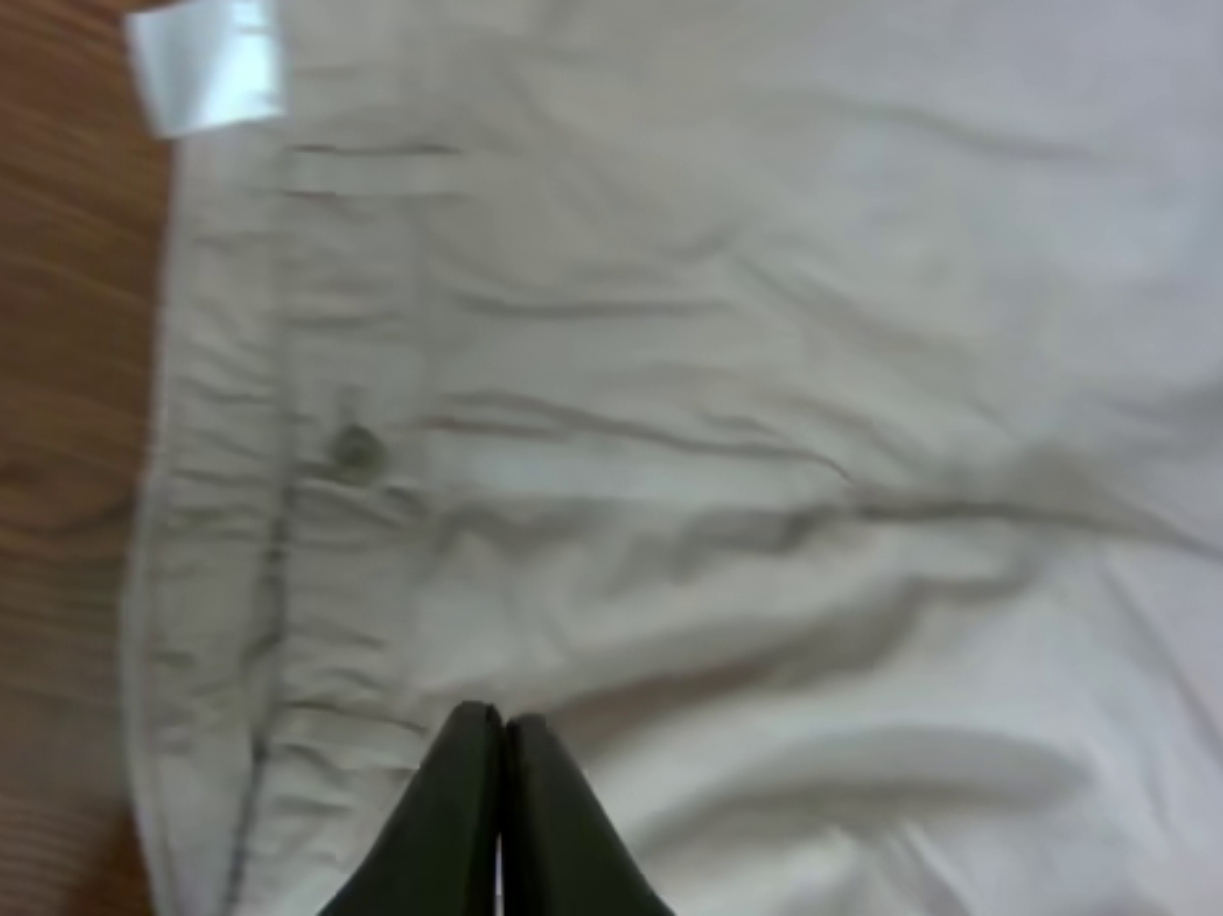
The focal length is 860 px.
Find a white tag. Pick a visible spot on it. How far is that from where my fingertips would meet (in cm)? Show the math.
Where the fingertips would meet: pixel (500, 748), depth ≈ 9.5 cm
White tag: pixel (208, 59), depth ≈ 25.6 cm
Ahead = object depth - fingertip depth = 25.6 - 9.5 = 16.1 cm
Right of the fingertips ≈ -9.0 cm
Down from the fingertips ≈ -15.1 cm
Straight-line distance = sqrt(ahead^2 + right^2 + down^2) = sqrt(16.1^2 + (-9.0)^2 + (-15.1)^2) = 23.8 cm
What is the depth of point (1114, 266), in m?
0.290
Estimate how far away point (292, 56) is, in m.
0.258
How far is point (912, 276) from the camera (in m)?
0.286
